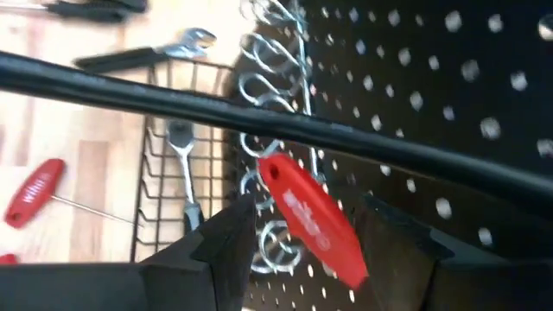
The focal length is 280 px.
side-to-side offset of the red screwdriver located at [33, 195] from fingertips
Answer in mm.

Just about 268 millimeters left.

How far is the red screwdriver located at [33, 195] in front of your fingers, counting only the direction they point? Answer in mm.

156 millimeters in the pointing direction.

